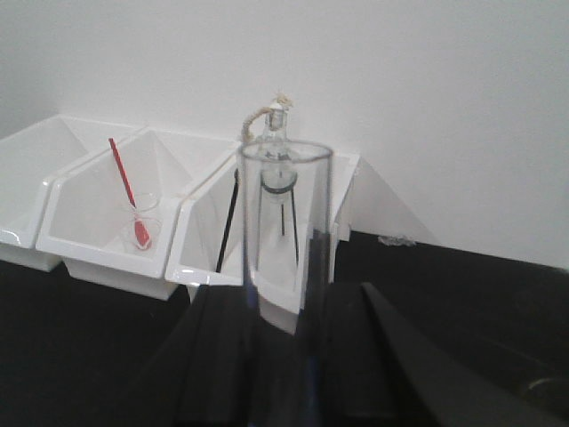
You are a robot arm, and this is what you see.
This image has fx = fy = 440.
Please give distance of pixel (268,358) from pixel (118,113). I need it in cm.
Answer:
Just about 64 centimeters.
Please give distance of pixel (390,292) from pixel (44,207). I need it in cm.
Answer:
Just about 40 centimeters.
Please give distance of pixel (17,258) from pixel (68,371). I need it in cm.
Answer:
Just about 19 centimeters.
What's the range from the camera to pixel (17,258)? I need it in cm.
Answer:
Somewhere near 53 centimeters.
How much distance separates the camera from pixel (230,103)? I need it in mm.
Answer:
Maybe 592 millimeters.
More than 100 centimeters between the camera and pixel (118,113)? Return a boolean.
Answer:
False
